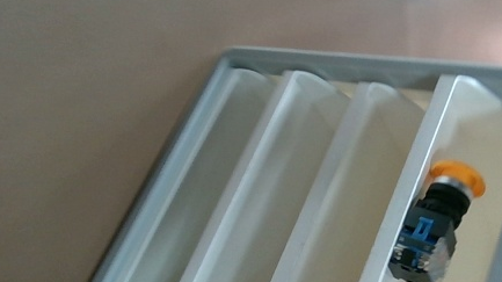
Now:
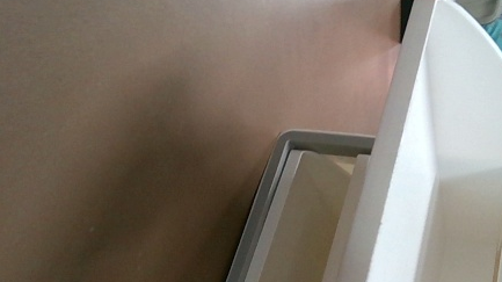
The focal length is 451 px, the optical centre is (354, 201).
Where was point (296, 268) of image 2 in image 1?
[218, 188]
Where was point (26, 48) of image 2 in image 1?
out of view
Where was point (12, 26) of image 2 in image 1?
out of view
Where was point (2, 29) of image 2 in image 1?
out of view
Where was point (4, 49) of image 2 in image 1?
out of view
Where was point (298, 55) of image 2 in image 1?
out of view
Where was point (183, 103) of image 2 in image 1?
out of view
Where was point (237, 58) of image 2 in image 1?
out of view
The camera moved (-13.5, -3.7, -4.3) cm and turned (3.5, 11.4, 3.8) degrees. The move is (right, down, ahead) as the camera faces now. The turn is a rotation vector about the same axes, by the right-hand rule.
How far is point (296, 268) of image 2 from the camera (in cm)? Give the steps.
Match in image 1: (218, 188)
Lens distortion: small
With the camera's turn undone = (218, 188) rotated by (-3.5, -11.4, -3.8) degrees = (113, 229)
Shift in x = 113 - 296 = -183 px
Pixels from centre = 113 - 354 = -241 px
Depth = (focal length × move right - pixels from centre × move ahead) / shift = (451 × (-13.5) - (-241) × (-4.3)) / (-183) = (-6088.5 - 1036.3) / (-183) = -7124.8 / (-183) = 38.9 cm
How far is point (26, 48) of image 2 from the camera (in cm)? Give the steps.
Match in image 1: out of view, so can't triangulate
Depth by eye ≈ 18.7 cm
